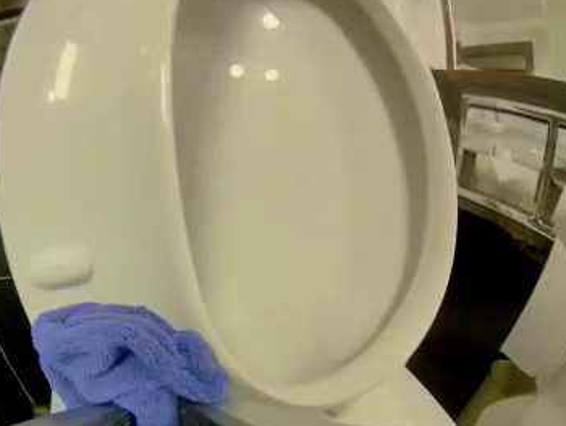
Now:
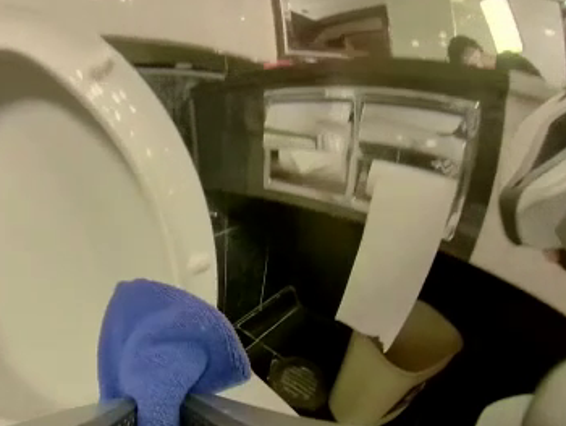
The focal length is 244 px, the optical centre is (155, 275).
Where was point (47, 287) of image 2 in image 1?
[308, 209]
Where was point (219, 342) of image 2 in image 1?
moved
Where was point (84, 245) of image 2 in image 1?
[353, 174]
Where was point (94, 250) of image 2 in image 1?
[359, 184]
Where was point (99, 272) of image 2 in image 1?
[356, 214]
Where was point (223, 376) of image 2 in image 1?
on the gripper
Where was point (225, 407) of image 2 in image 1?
on the gripper
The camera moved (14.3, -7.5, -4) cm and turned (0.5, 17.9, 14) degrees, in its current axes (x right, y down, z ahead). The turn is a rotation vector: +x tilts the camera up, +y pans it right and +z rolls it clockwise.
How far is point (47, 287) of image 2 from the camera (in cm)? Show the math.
In image 1: (308, 209)
Lens distortion: too large to triangulate
Depth by eye ≈ 21.9 cm
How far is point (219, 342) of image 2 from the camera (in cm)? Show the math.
In image 1: it moved, so can't triangulate
Depth by eye ≈ 10.2 cm
